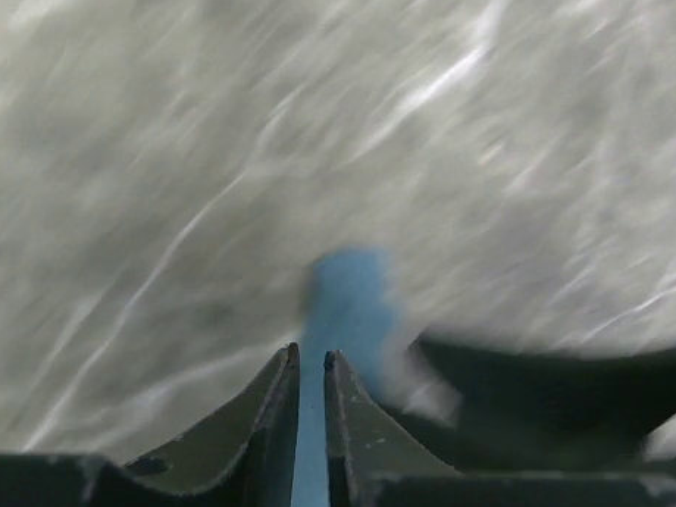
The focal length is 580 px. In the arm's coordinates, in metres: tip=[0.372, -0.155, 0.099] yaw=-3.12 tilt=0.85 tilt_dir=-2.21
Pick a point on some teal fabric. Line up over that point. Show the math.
Teal fabric: at (351, 319)
Spot straight below the gripper: (196, 298)
Gap right in the image ≈ 0.070 m
Gap up in the image ≈ -0.019 m
Image right, in the arm's axes = (cos(yaw), sin(yaw)) = (cos(-3.12), sin(-3.12)) = (-1.000, -0.022)
Image up, in the arm's axes = (-sin(yaw), cos(yaw)) = (0.022, -1.000)
Move = gap right · image right + gap up · image up = 0.070 · (-1.000, -0.022) + (-0.019) · (0.022, -1.000) = (-0.070, 0.017) m
Goal = tip + move = (0.372, -0.155) + (-0.070, 0.017) = (0.302, -0.138) m
Distance to move = √((-0.070)² + 0.017²) = 0.072 m
Lined up before moving (within 0.02 m)? 0.072 ≥ 0.02, so no
